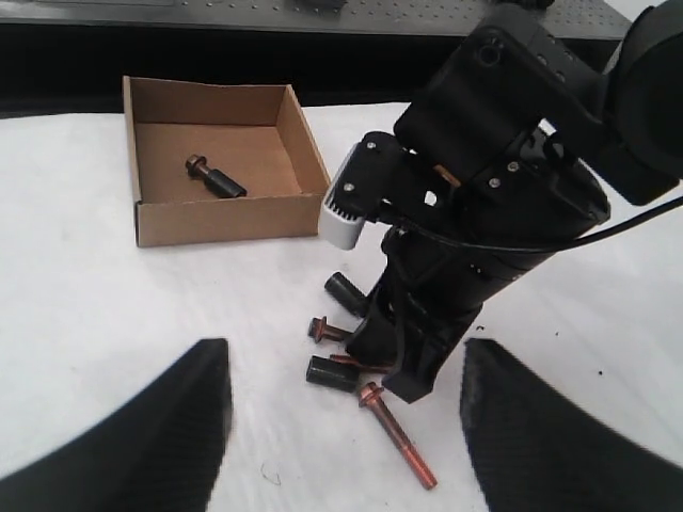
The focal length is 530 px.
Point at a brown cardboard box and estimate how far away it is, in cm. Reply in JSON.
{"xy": [229, 223], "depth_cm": 41.2}
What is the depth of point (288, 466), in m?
0.327
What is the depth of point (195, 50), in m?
0.548
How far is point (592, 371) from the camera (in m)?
0.437
